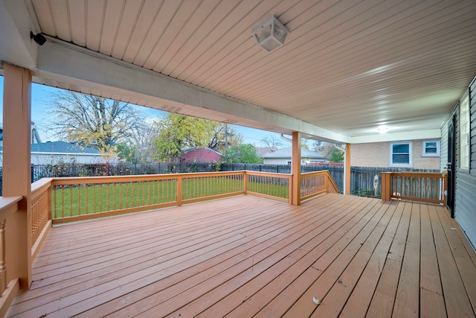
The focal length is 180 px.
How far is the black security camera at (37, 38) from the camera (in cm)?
171.9
